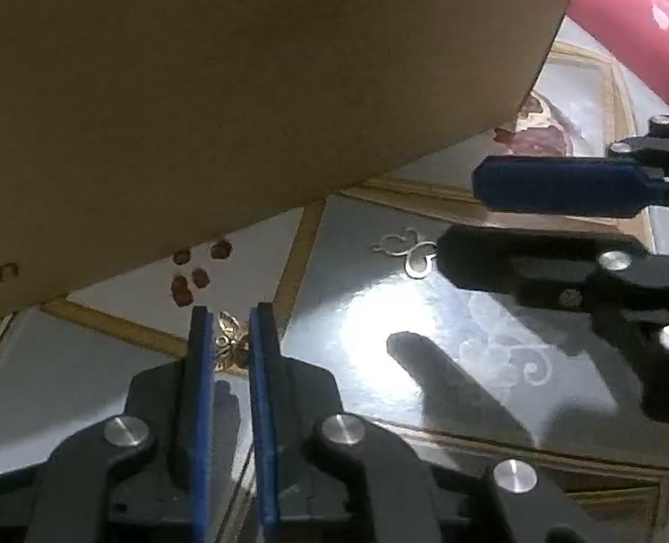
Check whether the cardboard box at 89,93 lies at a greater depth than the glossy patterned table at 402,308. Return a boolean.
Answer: false
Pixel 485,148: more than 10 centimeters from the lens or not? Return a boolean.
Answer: true
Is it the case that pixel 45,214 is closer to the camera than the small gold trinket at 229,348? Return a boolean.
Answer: true
